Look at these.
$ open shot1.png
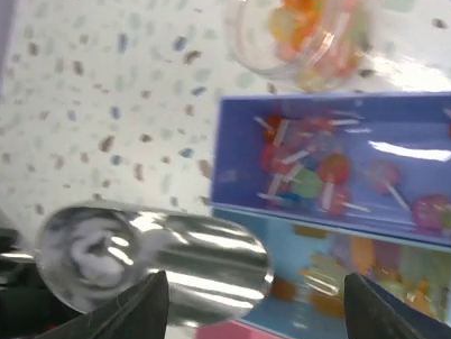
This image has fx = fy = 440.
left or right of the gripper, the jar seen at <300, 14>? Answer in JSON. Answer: {"answer": "right"}
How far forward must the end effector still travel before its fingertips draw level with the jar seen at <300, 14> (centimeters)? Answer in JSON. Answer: {"answer_cm": 23.1}
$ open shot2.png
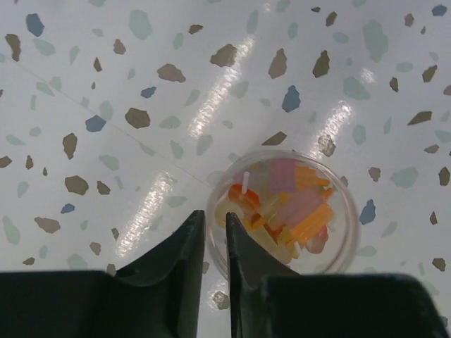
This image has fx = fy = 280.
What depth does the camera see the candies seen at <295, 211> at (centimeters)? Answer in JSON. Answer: {"answer_cm": 17.8}
